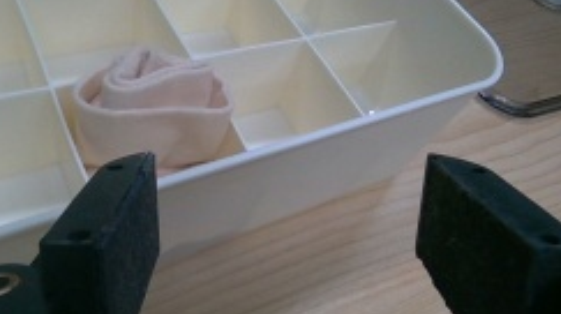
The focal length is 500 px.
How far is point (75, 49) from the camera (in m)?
0.256
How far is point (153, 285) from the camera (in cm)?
20.1
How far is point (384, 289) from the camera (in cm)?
22.4
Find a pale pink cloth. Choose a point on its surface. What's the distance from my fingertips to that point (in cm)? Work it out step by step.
Where the fingertips would meet: pixel (285, 195), depth ≈ 11.4 cm
Pale pink cloth: pixel (155, 100), depth ≈ 17.1 cm
Forward = object depth - fingertip depth = 17.1 - 11.4 = 5.7 cm
Right of the fingertips ≈ -3.9 cm
Down from the fingertips ≈ -2.9 cm
Straight-line distance = √(forward² + right² + down²) = √(5.7² + (-3.9)² + (-2.9)²) = 7.5 cm
